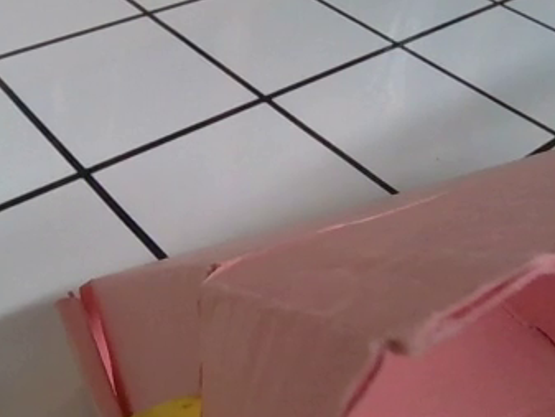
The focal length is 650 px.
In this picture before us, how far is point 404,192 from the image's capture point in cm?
28.0

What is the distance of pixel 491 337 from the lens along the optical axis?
228 millimetres

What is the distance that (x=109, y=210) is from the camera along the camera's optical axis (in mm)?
246

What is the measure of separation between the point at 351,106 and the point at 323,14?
0.094 meters

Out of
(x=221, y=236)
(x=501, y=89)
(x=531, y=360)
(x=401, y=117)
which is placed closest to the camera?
(x=531, y=360)

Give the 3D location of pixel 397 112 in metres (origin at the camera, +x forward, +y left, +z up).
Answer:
(0.322, -0.057, 0.046)

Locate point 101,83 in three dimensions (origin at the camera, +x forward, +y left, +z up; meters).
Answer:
(0.307, 0.085, 0.061)

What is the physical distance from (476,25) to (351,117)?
0.451 feet

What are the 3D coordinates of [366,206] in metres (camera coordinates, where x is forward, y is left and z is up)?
(0.269, -0.035, 0.001)

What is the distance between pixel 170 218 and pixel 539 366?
13.6cm

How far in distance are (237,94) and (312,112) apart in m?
0.037

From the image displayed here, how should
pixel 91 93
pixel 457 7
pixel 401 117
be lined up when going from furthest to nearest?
pixel 457 7 → pixel 401 117 → pixel 91 93

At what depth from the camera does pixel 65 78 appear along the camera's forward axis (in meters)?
0.305

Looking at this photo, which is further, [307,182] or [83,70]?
[83,70]

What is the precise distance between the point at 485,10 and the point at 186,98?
0.215 meters

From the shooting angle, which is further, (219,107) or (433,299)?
(219,107)

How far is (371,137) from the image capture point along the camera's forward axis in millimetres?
304

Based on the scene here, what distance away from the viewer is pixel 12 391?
18.6 cm

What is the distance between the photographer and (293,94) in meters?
0.322

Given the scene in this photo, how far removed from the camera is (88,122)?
0.283 m

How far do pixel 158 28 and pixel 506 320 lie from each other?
0.753 feet

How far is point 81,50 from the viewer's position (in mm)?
325

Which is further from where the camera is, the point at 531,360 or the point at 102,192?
the point at 102,192
